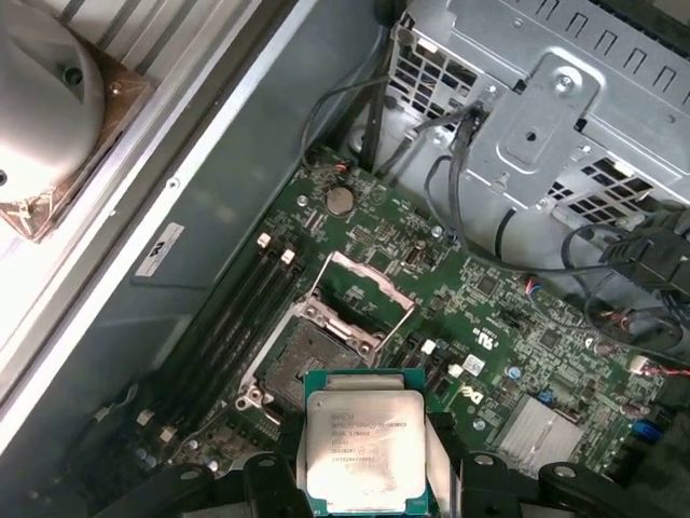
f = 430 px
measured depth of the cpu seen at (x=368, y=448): 15cm.
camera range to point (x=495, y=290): 31cm.
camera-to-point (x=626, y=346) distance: 28cm.
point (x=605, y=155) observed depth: 24cm.
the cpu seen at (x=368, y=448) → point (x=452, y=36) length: 22cm.
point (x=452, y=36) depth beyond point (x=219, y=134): 7cm.
